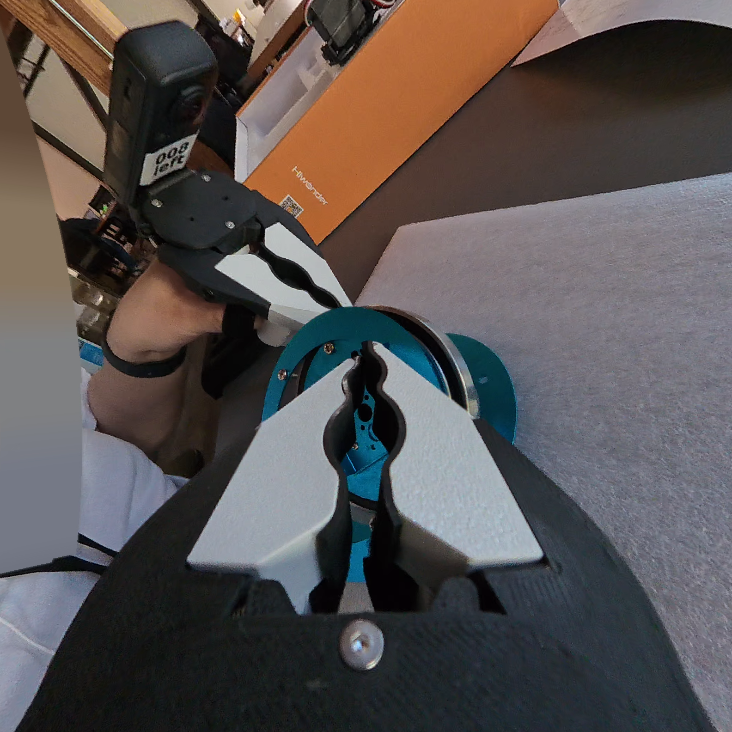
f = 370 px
depth check: the spot at (728,50) beyond the spot at (215,427)? (yes/no)

No

I wonder if the spot at (425,501) is further away from the camera than the spot at (339,332). (yes/no)

No

What is the direct line distance between the spot at (484,361) and the spot at (12,688)?

28.5 cm

Guess how far the spot at (484,361) is from the lens.

16.3 cm

In three-dimensional space, how far apart are the spot at (728,50) and the spot at (651,429)?

19.9 cm

Could you estimate how far the spot at (12,688) is from the camera?

18.2 cm

